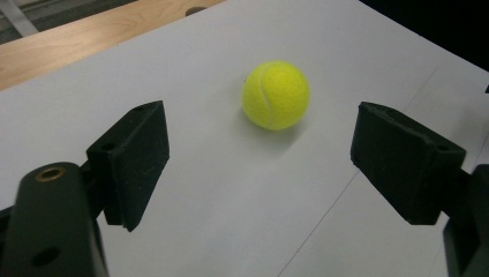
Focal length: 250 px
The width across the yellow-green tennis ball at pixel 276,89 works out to 0.060 metres.
